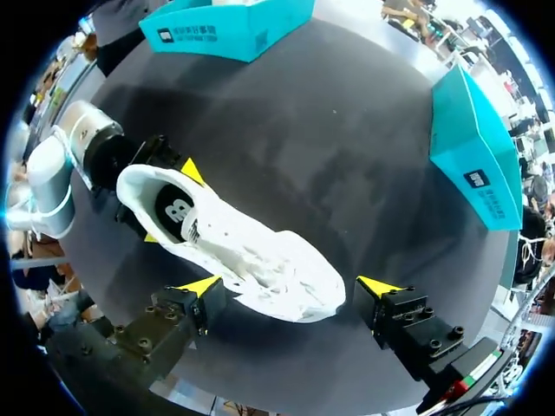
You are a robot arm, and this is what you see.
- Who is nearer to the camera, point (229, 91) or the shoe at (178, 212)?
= shoe at (178, 212)
